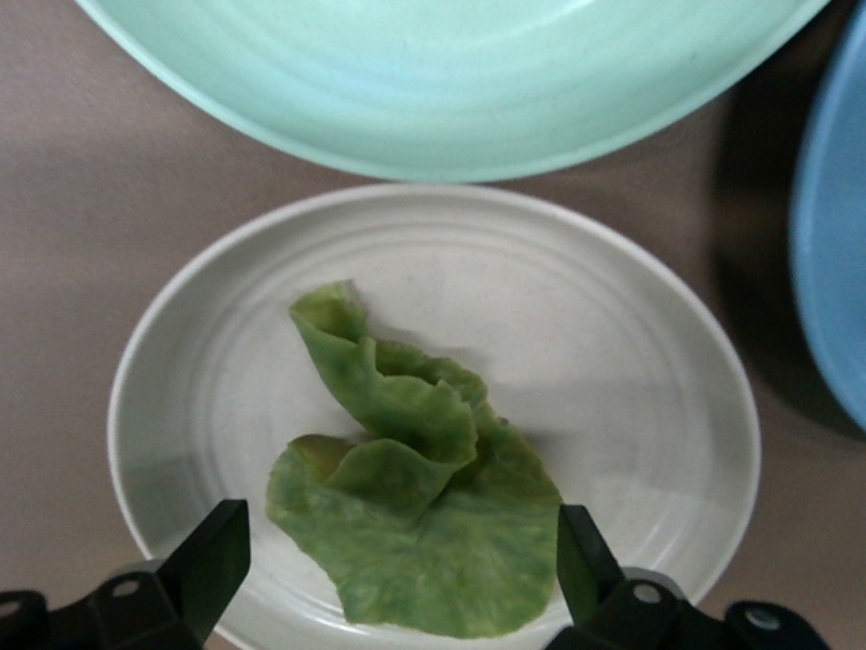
- remaining stroke from the gripper tips to the crinkled green lettuce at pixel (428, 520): 2.0 cm.
- Cam-frame end effector up/down to face the blue plate at pixel (828, 220): Up.
- Image vertical correction to aim the fingers at the pale mint-green plate at pixel (462, 91): Up.
- the pale mint-green plate at pixel (462, 91) left-right offset from the jaws: 1.6 cm to the right.
- the blue plate at pixel (828, 220) side relative to gripper (left/right): Right.
